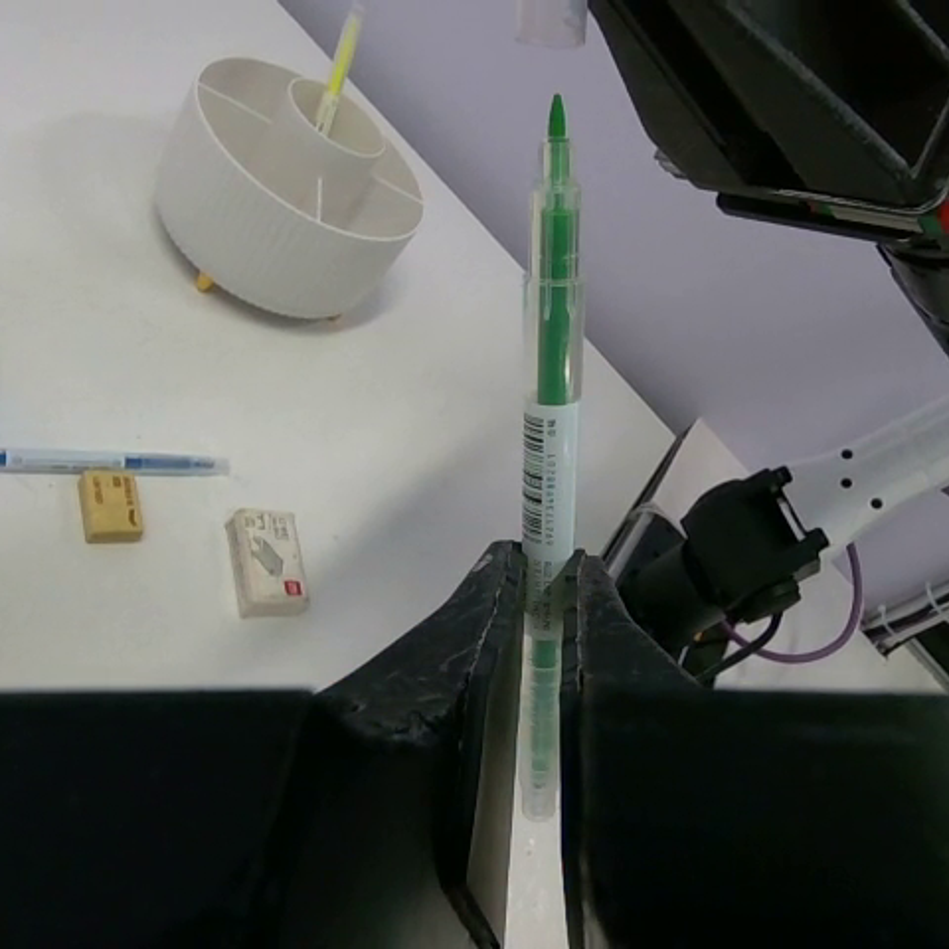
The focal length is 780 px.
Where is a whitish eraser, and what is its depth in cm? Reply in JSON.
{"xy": [271, 588], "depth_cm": 38.6}
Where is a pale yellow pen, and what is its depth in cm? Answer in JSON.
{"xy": [346, 48], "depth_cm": 45.7}
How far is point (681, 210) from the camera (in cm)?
72.9
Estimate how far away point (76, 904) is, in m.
0.029
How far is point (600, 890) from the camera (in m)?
0.029
